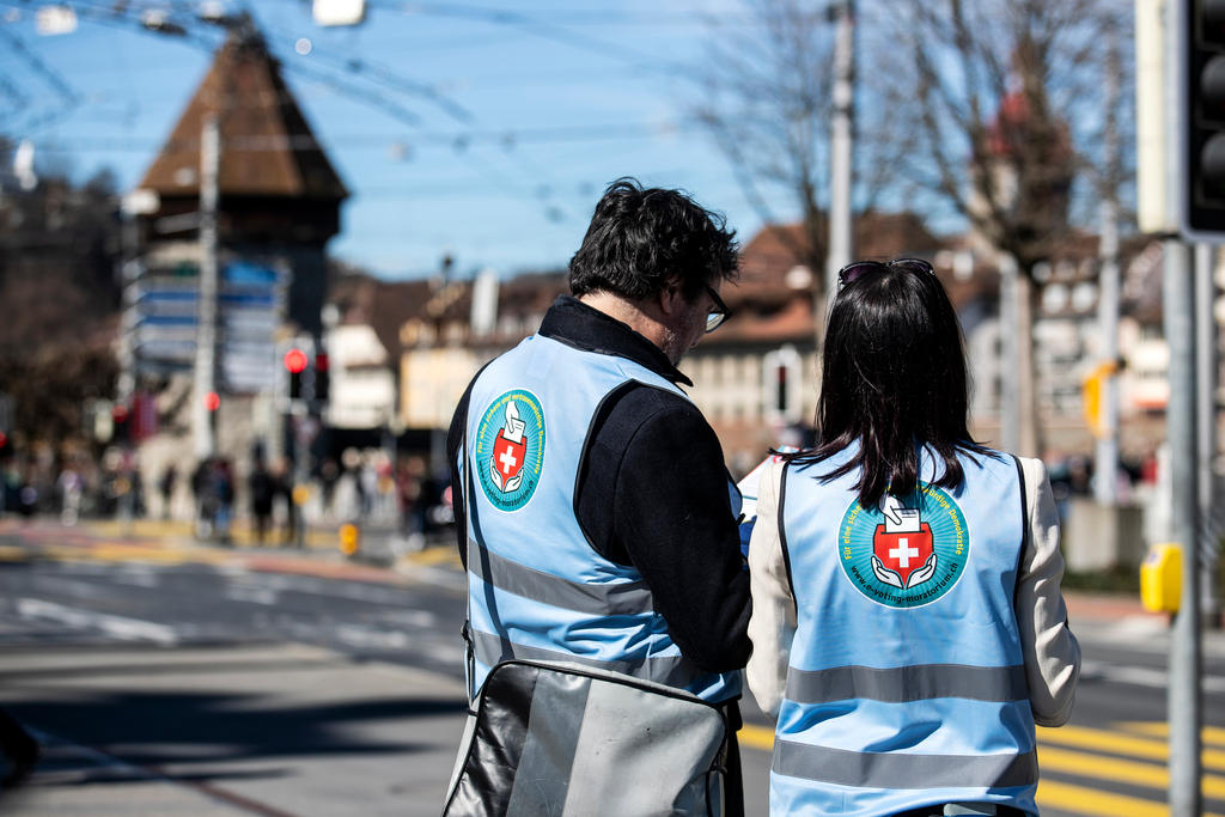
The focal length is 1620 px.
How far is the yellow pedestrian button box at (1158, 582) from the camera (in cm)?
609.8
